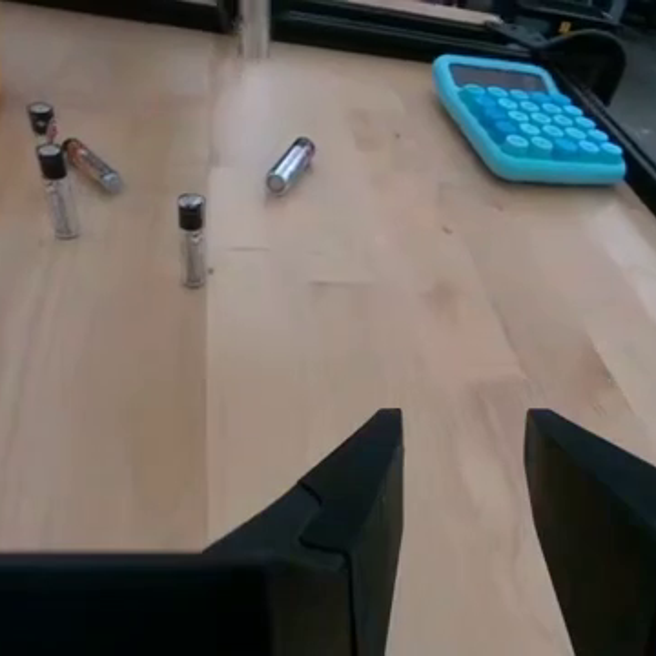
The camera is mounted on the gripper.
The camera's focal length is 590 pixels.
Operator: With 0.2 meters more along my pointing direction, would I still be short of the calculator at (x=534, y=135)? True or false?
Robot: true
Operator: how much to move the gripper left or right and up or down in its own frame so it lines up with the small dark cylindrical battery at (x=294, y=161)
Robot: Move 7.7 centimeters to the left and 2.7 centimeters up.
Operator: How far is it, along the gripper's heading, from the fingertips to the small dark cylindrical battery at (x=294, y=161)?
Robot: 25.9 centimeters in the pointing direction.
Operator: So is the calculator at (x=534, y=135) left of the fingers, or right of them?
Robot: Right, no doubt.
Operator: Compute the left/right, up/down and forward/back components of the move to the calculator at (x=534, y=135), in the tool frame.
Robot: The hand-frame displacement from the fingertips to the calculator at (x=534, y=135) is 7.6 centimeters to the right, 3.8 centimeters up and 33.2 centimeters forward.
